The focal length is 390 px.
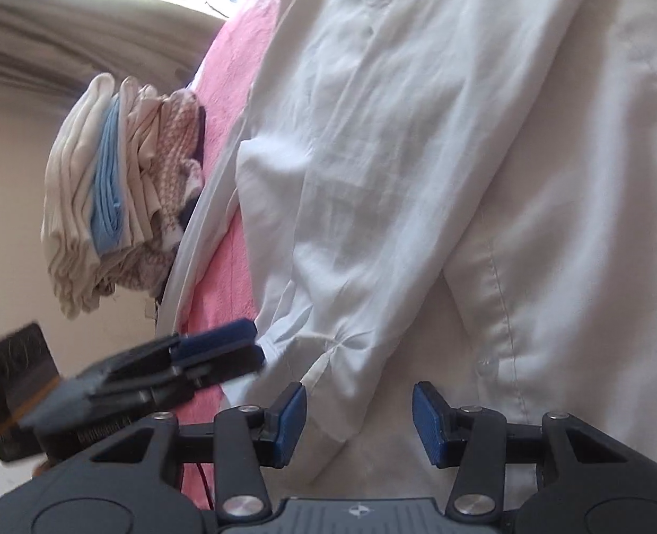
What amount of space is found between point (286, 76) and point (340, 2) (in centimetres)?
9.1

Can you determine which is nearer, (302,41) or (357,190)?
(357,190)

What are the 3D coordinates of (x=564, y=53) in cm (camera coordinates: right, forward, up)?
(9.2, 12.1, 8.8)

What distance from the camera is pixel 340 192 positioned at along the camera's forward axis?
221 millimetres

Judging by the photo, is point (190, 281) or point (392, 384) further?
point (190, 281)

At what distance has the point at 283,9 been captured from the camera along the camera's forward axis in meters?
0.388

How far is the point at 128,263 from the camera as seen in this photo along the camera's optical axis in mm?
530

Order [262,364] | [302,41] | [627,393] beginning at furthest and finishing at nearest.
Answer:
[302,41] > [262,364] > [627,393]

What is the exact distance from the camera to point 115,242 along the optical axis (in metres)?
0.461

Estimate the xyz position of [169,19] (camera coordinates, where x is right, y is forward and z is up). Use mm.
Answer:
(-679, 1324, 1038)

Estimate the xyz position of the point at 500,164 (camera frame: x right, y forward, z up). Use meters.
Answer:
(0.066, 0.141, 0.041)

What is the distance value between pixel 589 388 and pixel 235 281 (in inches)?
12.19

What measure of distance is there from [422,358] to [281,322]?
116 mm

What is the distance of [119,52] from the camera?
4.476ft

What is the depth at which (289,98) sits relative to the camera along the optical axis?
34.4 centimetres

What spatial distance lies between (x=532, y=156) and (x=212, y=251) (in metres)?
0.348

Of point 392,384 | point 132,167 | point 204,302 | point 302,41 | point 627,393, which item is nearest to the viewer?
point 627,393

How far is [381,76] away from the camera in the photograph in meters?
0.217

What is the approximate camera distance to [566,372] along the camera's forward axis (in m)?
0.109

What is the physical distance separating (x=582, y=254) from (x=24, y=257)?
1.648 metres

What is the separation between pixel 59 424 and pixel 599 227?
0.249m

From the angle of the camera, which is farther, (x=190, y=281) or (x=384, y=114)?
(x=190, y=281)

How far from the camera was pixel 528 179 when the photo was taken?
13.2 cm
